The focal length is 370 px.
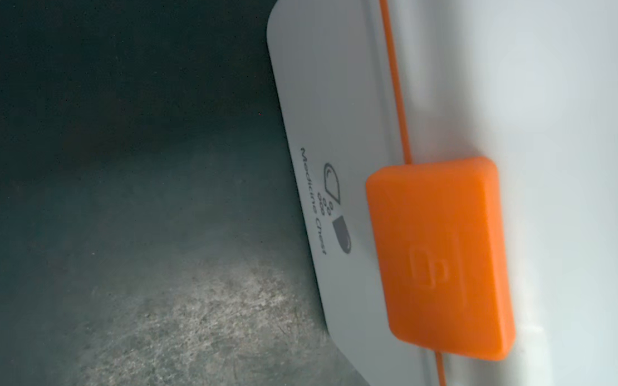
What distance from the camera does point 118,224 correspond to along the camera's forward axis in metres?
0.197

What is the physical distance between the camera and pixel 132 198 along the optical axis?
0.652 feet

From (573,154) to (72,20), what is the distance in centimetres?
21.5

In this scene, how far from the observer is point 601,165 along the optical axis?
96mm

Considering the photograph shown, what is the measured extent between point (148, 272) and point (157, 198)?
0.038m

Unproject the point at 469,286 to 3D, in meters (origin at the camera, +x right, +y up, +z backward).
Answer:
(0.041, -0.022, -0.094)

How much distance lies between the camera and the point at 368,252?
150 mm

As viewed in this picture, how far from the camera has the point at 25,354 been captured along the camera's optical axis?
0.611 ft

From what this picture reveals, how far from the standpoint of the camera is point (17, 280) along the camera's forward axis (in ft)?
0.601

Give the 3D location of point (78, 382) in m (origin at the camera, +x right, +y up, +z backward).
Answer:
(-0.123, -0.095, -0.195)

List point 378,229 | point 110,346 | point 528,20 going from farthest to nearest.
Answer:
point 110,346 → point 378,229 → point 528,20

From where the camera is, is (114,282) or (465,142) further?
(114,282)

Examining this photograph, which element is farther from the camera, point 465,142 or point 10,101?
point 10,101

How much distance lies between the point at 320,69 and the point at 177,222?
0.113 metres

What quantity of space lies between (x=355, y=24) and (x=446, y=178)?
5.7 centimetres

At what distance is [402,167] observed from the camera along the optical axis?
0.105m

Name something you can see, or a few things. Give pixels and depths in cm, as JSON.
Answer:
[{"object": "orange latch", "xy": [440, 258], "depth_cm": 9.8}]

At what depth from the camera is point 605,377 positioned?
0.106 meters
